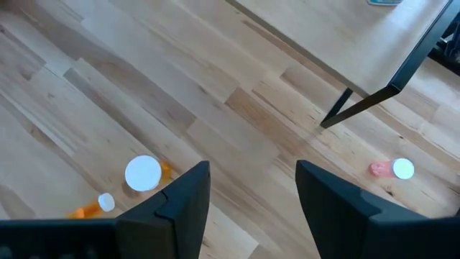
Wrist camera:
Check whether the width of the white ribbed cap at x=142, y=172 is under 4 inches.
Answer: yes
